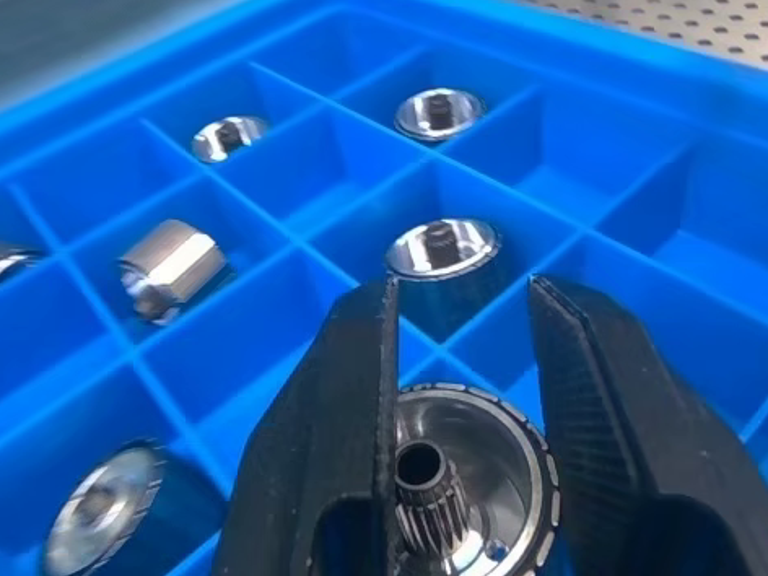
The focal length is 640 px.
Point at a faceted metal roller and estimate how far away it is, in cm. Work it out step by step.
Location: (178, 257)
Edges: (134, 300), (202, 233)
Size in pixels = √((202 - 134)² + (300 - 233)²) = 95 px
Real size ≈ 2.8 cm
Distance = focal length × real size / size in pixels = 640 × 2.8 / 95 = 18.9 cm
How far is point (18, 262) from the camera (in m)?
0.200
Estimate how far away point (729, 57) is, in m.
0.288
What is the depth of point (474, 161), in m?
0.210
